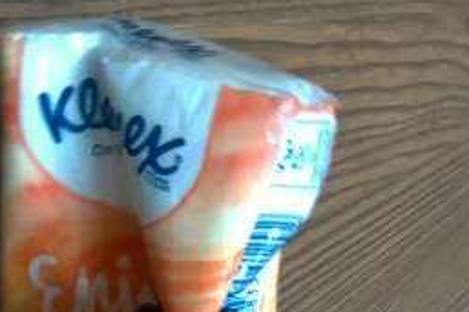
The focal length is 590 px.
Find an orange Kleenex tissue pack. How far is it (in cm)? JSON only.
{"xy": [168, 137], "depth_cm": 8.3}
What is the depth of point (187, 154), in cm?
8.2
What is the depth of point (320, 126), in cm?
9.3
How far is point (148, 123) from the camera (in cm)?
8.4
